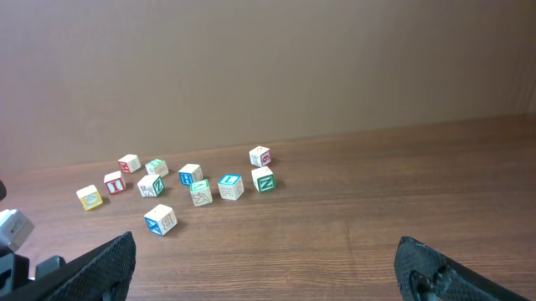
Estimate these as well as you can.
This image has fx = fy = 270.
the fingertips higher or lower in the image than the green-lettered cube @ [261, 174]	lower
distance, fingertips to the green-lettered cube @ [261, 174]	35.8 cm
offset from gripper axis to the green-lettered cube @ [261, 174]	0.9 cm to the left, 15.4 cm down
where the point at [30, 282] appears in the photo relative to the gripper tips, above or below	below
